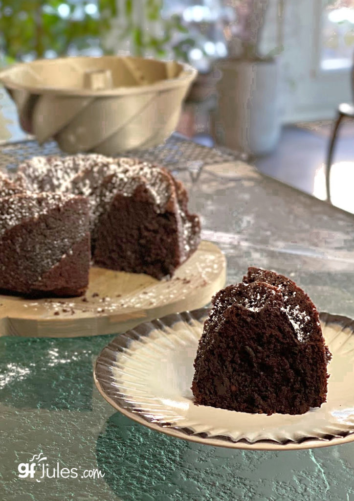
[request] What's the depth of the chocolate bundt cake at x=123, y=210 in this frame? No need to be exact. Reply in plain English.
[reply] Around 98 cm.
[request] depth of the slice of chocolate cake at x=262, y=349
No need to be exact. Reply in plain English.
[reply] Around 73 cm.
[request] Measure the slice of chocolate cake at x=262, y=349 to the chocolate bundt cake at x=123, y=210, straight line. No need to be exact. Reply in plain English.
[reply] I get 29 cm.
[request] Not the pixel distance, the real one: how far is the point at x=276, y=210 from the point at x=152, y=209? No need to be exact. Reply in plain English.
[reply] Estimated: 21 cm.
[request] Could you estimate how far the point at x=276, y=210 is from the camera? No need to be exact. Reply in plain English.
[reply] Somewhere near 114 cm.
[request] Figure out the depth difference between the point at x=139, y=95 and the closer point at x=152, y=209
No need to be exact. Reply in plain English.
[reply] Close to 16 cm.
